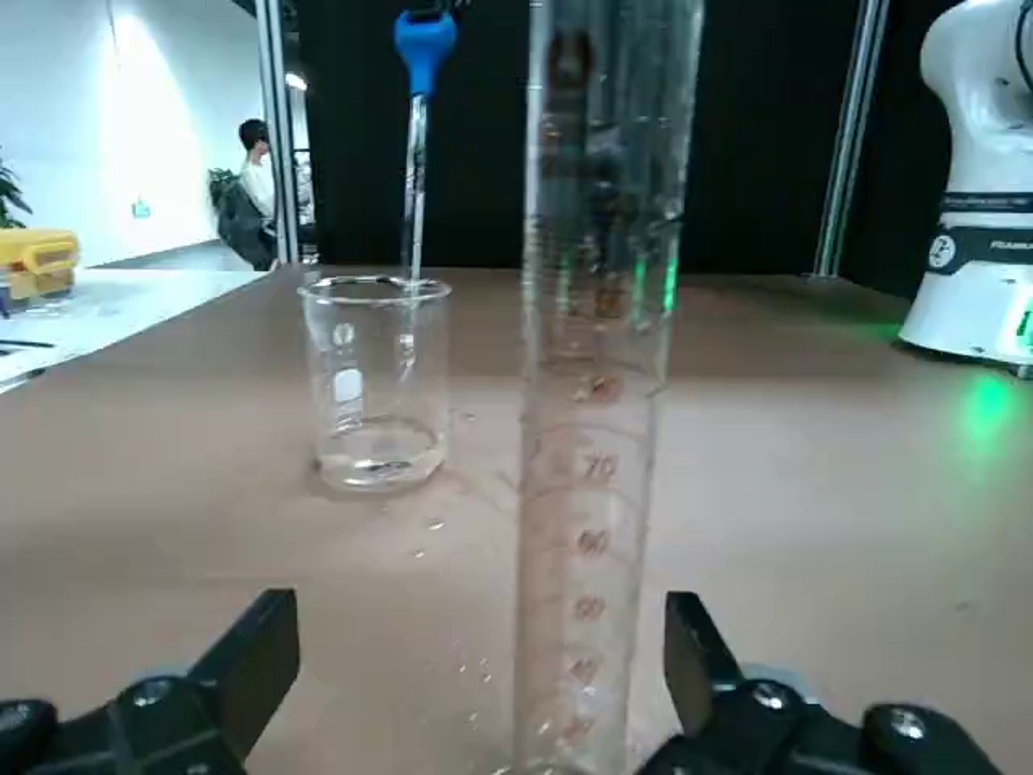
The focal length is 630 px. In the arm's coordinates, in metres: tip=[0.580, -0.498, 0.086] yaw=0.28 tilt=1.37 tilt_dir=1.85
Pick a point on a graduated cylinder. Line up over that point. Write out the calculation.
Graduated cylinder: at (604, 406)
Where the gripper would land: below the image
Gap right in the image: about 0.026 m
Gap up in the image: about -0.013 m (measured in the arm's xy plane; from this camera angle, the point appears above the landing spot)
Image right, in the arm's axes = (cos(yaw), sin(yaw)) = (cos(0.28), sin(0.28)) = (0.961, 0.276)
Image up, in the arm's axes = (-sin(yaw), cos(yaw)) = (-0.276, 0.961)
Move = gap right * image right + gap up * image up = 0.026 * (0.961, 0.276) + (-0.013) * (-0.276, 0.961) = (0.029, -0.005) m
Target = tip + move = (0.580, -0.498) + (0.029, -0.005) = (0.609, -0.503) m
Length of the move = sqrt(0.029^2 + (-0.005)^2) = 0.029 m
Lined up before moving (within 0.02 m)? 0.029 >= 0.02, so no
